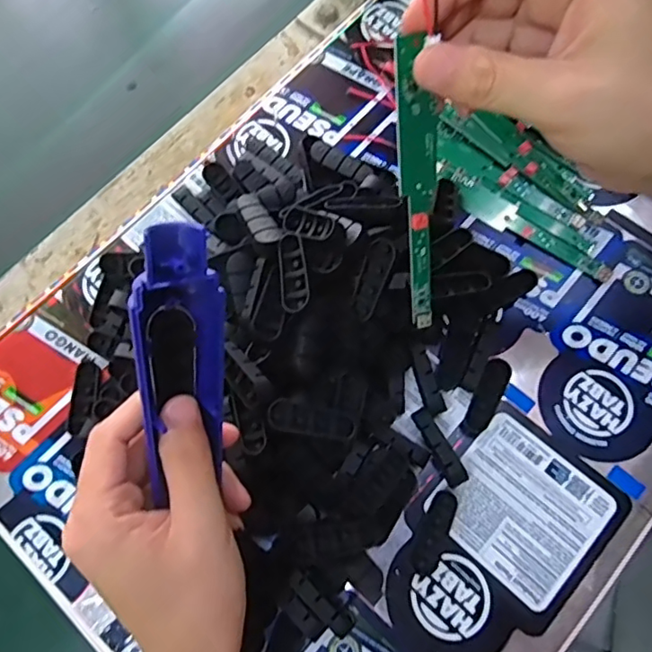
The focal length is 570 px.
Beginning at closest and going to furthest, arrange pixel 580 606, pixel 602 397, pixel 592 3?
pixel 592 3 → pixel 580 606 → pixel 602 397

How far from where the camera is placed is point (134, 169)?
42.7 centimetres

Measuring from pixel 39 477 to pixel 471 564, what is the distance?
0.263 meters

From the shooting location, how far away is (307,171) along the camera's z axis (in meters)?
0.403

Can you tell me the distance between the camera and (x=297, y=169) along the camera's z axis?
40.5cm

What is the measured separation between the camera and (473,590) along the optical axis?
32.6 centimetres

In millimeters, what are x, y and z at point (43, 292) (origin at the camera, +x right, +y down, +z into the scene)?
(-194, -23, 387)

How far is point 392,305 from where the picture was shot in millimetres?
338

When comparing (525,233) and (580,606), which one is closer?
(580,606)

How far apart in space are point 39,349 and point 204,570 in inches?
8.11

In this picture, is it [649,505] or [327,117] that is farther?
[327,117]

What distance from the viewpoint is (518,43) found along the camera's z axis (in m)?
0.252

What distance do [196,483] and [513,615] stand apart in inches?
7.74

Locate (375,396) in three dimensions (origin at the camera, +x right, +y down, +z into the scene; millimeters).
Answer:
(29, 41, 332)

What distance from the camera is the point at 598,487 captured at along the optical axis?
1.115 ft

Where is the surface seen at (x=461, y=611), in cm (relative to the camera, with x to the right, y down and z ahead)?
(7.5, 15.9, 32.3)

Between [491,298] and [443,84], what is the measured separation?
0.173m

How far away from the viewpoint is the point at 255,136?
420mm

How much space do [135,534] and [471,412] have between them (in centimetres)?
20.5

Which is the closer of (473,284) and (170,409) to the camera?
(170,409)

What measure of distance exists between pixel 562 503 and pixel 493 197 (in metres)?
0.202

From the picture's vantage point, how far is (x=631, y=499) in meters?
0.336

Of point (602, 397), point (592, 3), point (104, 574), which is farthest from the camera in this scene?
point (602, 397)
